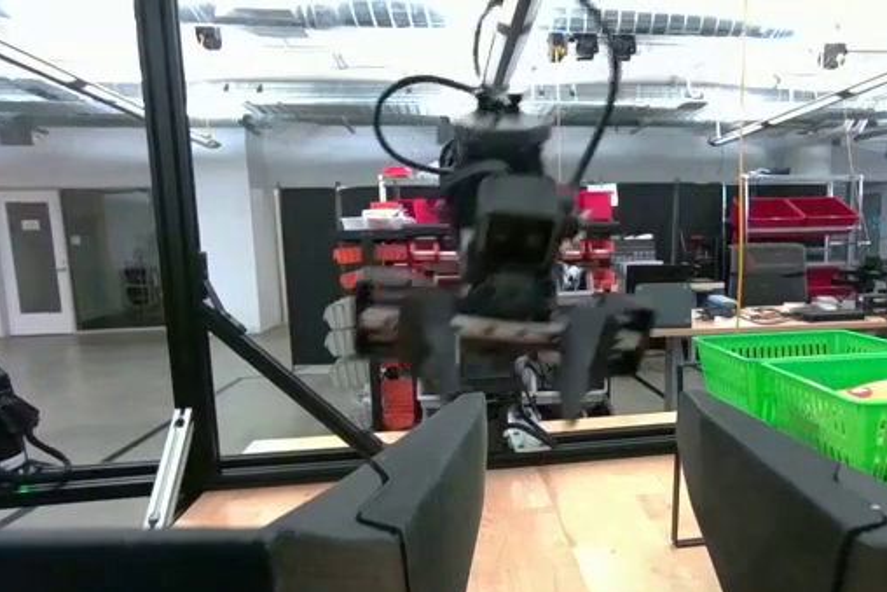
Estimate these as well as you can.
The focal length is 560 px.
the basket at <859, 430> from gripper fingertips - 271 mm
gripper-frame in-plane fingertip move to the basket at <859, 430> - 174 mm right, then 114 mm down
